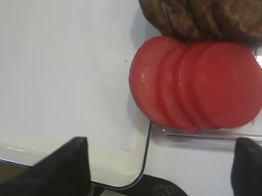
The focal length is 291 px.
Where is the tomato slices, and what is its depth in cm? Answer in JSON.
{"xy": [199, 84], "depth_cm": 24.9}
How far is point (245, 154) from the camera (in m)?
0.107
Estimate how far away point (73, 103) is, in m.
0.346
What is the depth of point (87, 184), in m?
0.123
